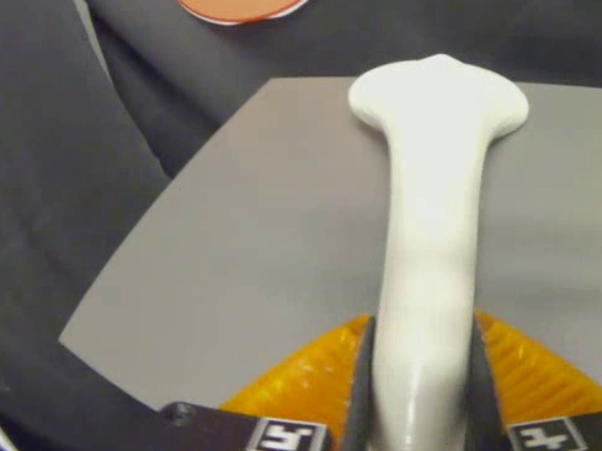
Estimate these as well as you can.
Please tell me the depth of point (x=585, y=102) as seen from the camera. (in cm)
18.0 centimetres.
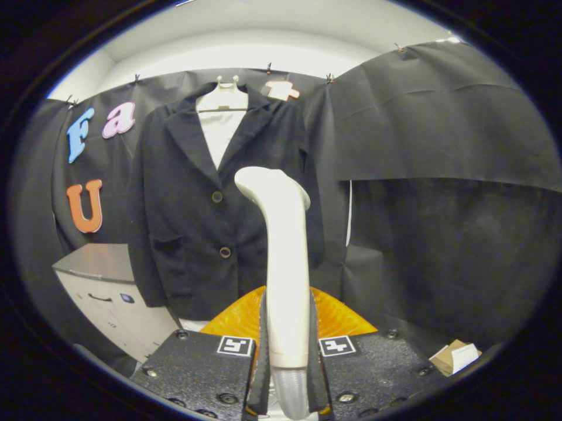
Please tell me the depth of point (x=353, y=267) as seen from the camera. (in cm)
97.9 centimetres.
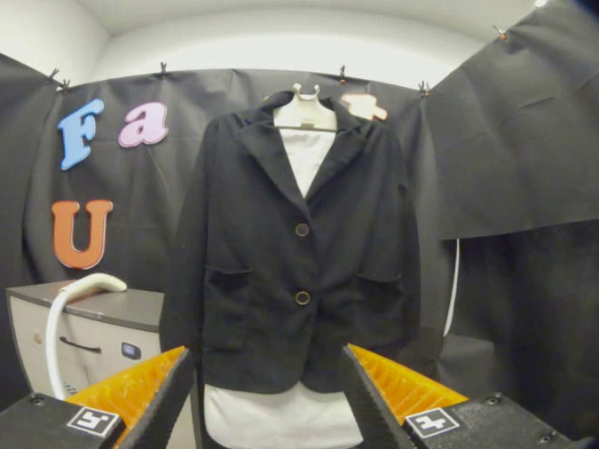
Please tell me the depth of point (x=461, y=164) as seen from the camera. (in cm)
88.6 centimetres.
